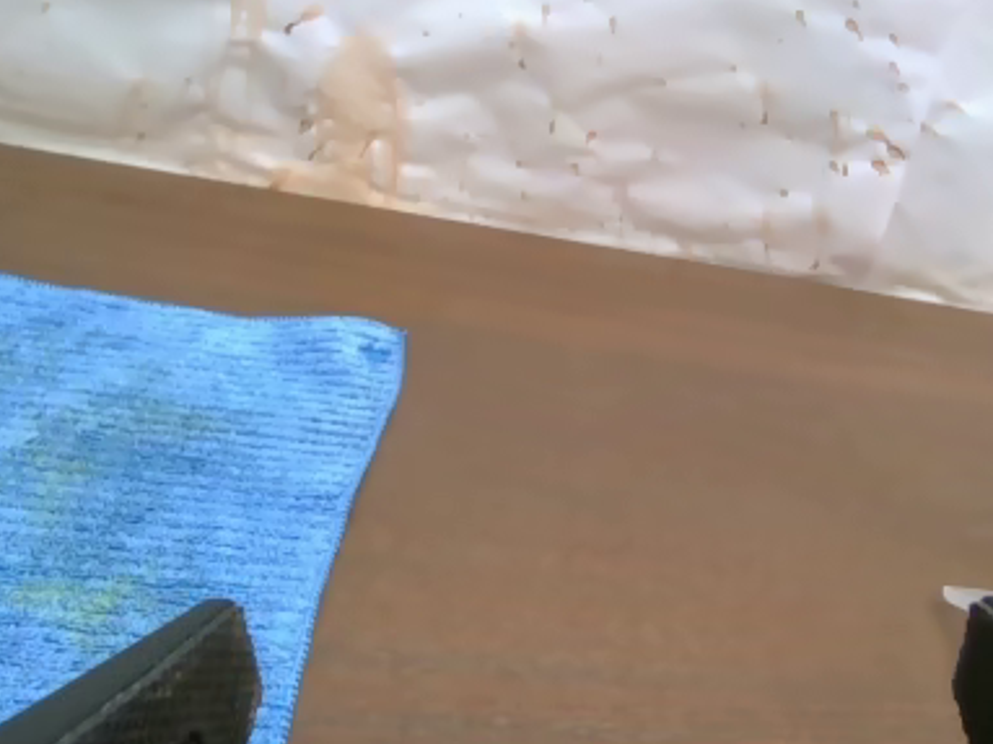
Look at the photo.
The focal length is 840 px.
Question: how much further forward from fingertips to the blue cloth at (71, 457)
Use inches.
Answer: about 7.5 inches

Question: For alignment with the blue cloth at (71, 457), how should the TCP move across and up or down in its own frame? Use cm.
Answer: 21.7 centimeters left; 11.5 centimeters down

